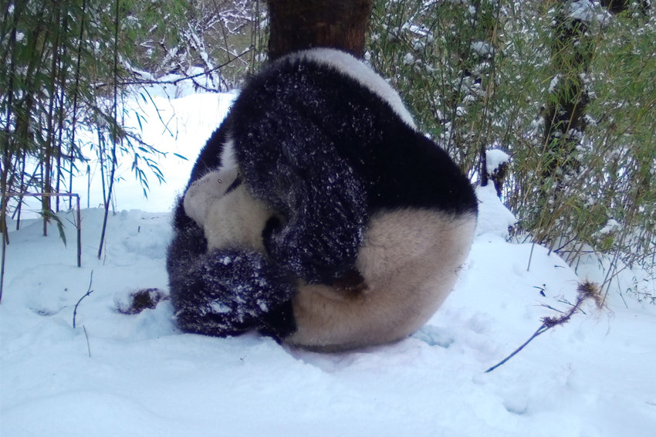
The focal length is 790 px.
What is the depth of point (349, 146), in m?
1.917
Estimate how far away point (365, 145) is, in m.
1.925
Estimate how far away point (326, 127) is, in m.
1.917
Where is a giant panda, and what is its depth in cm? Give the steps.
Position in the image: (319, 213)
Opposite edges: (178, 324), (419, 132)
Size in the image = √((419 − 178)² + (324 − 132)²) = 308 px
Real size ≈ 78.6 cm
Distance = focal length × real size ÷ size in the image = 790 × 78.6 ÷ 308 = 201.6 cm
